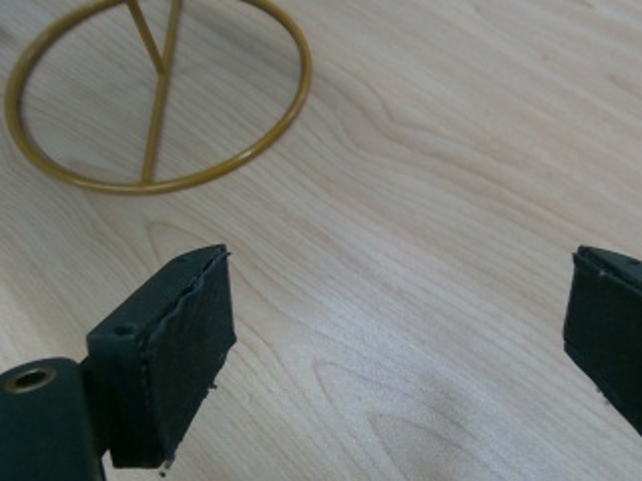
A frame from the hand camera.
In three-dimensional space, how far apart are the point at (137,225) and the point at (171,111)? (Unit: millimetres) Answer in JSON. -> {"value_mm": 68}
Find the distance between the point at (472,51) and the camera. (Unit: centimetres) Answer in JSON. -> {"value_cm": 24.3}
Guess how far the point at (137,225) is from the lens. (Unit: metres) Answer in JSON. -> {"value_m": 0.200}
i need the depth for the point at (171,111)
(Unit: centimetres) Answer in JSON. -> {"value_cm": 23.2}
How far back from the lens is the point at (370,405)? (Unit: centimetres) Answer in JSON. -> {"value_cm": 15.6}
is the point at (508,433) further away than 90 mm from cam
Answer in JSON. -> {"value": true}
